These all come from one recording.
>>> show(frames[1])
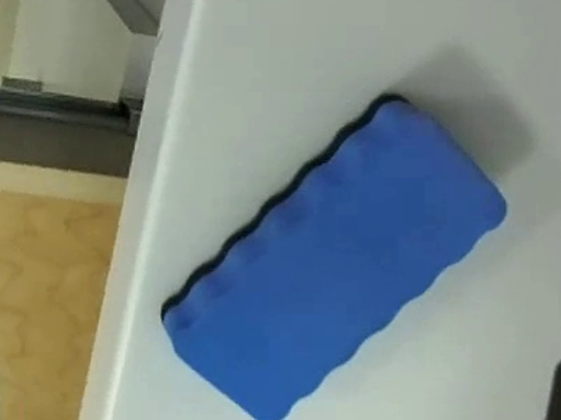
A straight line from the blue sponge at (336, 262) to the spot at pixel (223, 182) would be 43 millimetres long.
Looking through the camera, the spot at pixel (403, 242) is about 323 millimetres away.
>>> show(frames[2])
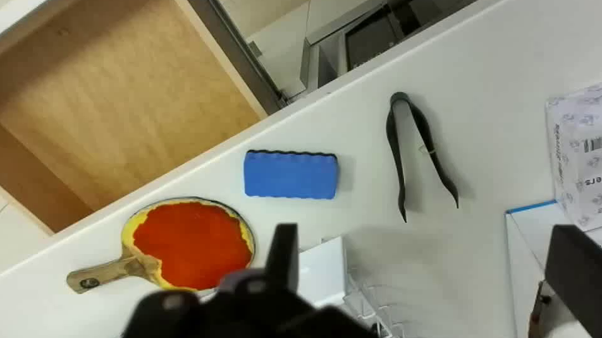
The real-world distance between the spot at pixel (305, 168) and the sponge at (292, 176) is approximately 19 millimetres.
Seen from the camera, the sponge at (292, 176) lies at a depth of 528 millimetres.
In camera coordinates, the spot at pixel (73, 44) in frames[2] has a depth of 649 millimetres.
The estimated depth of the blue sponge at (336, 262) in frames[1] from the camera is 320 millimetres.
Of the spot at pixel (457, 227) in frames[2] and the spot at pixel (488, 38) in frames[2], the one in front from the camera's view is the spot at pixel (488, 38) in frames[2].
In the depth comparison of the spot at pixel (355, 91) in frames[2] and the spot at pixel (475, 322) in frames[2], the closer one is the spot at pixel (355, 91) in frames[2].
